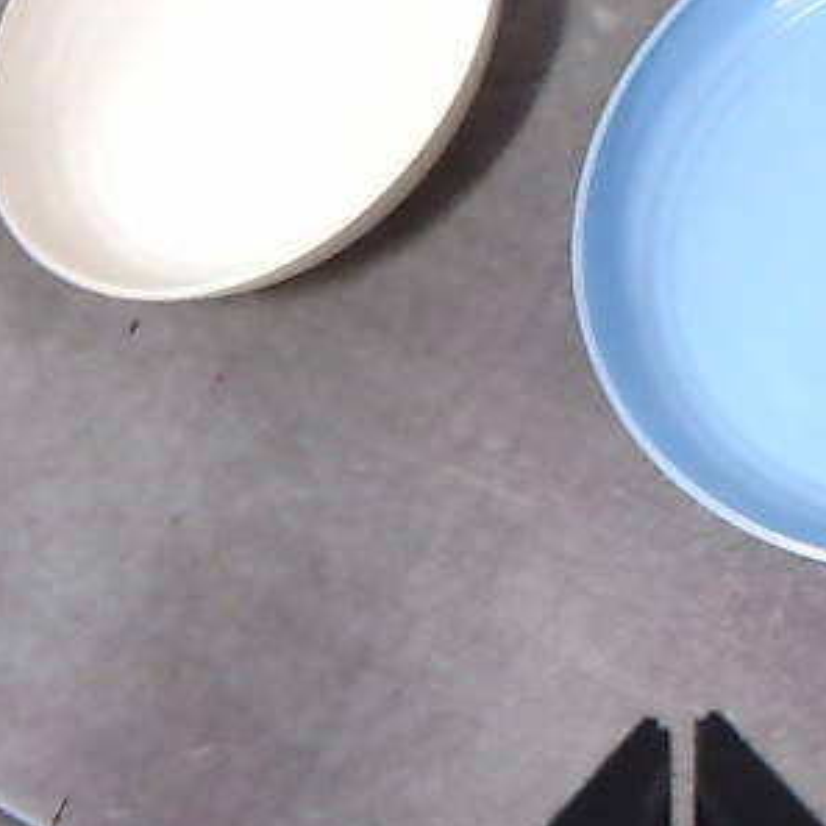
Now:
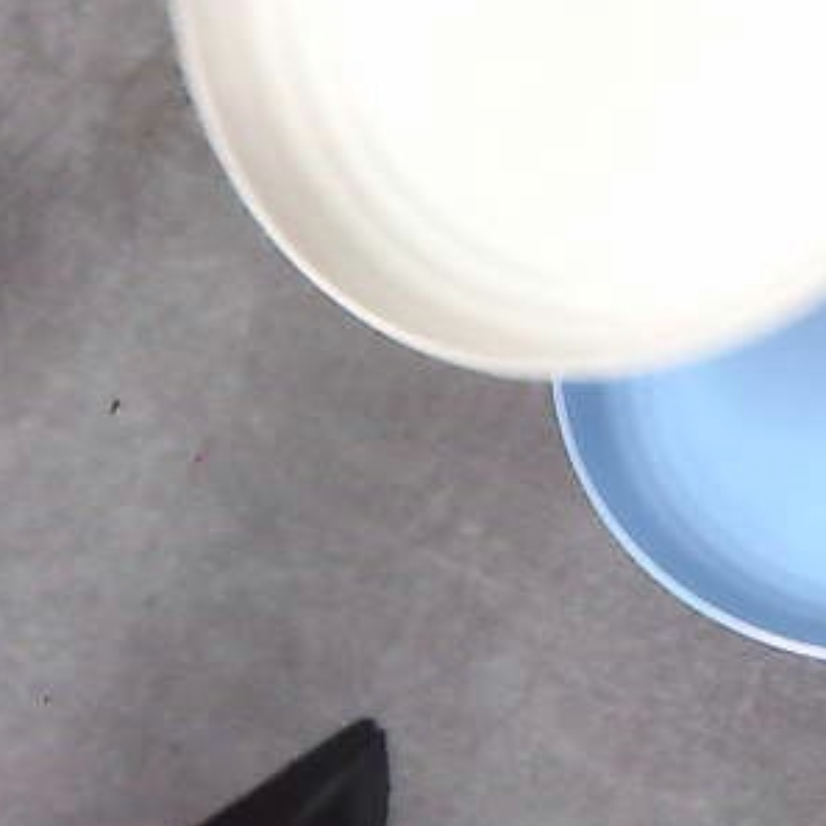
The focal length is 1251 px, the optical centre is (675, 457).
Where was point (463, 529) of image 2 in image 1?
[487, 445]
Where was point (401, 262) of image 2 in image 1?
moved
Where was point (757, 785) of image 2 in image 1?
[788, 696]
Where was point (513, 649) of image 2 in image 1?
[540, 564]
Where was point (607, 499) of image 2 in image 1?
[633, 410]
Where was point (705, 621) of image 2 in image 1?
[733, 534]
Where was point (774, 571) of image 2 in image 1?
[804, 482]
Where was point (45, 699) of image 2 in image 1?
[74, 619]
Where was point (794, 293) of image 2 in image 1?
moved
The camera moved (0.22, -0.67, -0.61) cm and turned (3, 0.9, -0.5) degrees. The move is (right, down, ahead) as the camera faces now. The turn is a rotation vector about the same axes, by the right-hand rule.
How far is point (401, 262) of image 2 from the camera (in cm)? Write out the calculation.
In image 1: it moved, so can't triangulate
Depth by eye: about 28.8 cm
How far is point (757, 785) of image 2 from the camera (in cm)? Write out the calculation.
In image 1: (788, 696)
Lens distortion: small
With the camera's turn undone = (788, 696) rotated by (-3, -0.9, 0.5) degrees = (767, 765)
Disparity in y = 765 - 785 = -20 px
Pixels from centre = 765 - 457 = 308 px
Depth = (focal length * move down - pixels from centre * move ahead) / disparity = (1251 * (-0.67) - 308 * (-0.61)) / (-20) = (-838.17 - (-187.88)) / (-20) = -650.29 / (-20) = 32.5 cm
